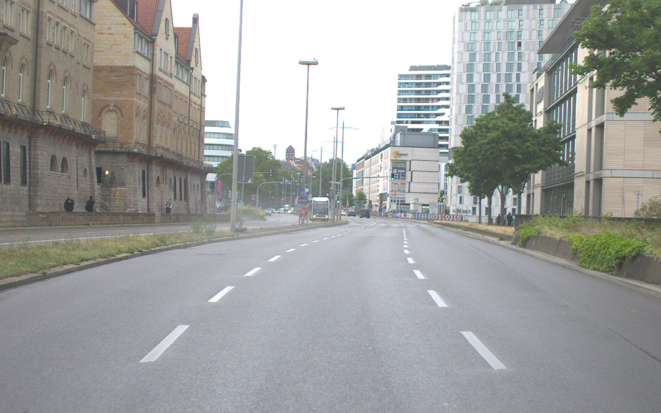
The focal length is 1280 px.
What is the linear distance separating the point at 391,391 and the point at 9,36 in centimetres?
6381

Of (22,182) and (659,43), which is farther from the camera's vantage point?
(22,182)

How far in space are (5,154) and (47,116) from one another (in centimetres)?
770

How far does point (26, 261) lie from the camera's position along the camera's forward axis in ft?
74.1

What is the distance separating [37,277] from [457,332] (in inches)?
332

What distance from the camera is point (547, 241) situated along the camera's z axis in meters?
36.2

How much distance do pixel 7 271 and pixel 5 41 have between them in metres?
53.0

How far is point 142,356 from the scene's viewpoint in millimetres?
11494

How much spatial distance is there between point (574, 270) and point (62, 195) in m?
57.2

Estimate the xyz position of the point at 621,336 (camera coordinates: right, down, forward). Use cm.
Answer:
(310, 138, 1374)

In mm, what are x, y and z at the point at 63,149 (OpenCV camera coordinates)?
(-16605, -3497, 79754)

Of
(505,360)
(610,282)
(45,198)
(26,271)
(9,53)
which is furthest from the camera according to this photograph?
(45,198)

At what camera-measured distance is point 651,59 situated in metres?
33.9

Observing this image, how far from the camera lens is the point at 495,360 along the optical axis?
11640 mm

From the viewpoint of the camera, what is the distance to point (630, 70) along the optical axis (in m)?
36.6

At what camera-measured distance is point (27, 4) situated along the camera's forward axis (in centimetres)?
7408

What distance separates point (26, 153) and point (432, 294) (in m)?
58.4

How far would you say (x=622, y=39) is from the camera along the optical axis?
117 ft

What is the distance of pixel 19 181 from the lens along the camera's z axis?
72588 millimetres

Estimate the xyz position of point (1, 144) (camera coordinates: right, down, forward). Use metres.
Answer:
(-17.95, -3.38, 70.04)

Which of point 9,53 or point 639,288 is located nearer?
point 639,288

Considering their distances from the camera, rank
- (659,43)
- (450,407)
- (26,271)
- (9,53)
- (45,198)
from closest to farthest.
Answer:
1. (450,407)
2. (26,271)
3. (659,43)
4. (9,53)
5. (45,198)

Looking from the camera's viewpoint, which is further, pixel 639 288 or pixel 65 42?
pixel 65 42
